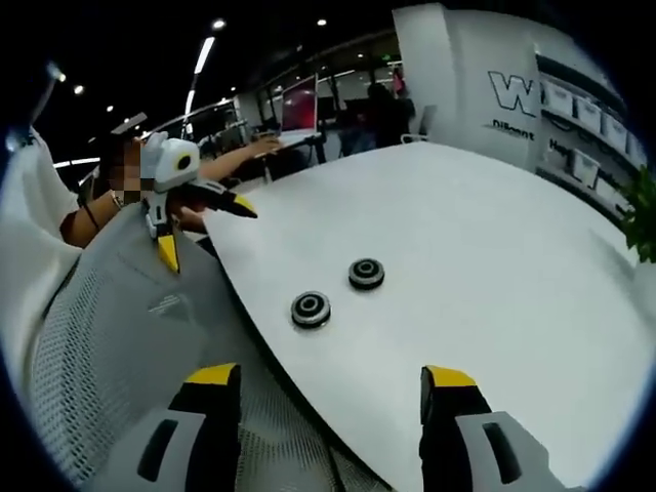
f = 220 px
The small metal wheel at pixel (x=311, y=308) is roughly 4.3 centimetres across.
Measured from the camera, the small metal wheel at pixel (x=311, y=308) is 22.9 centimetres away.
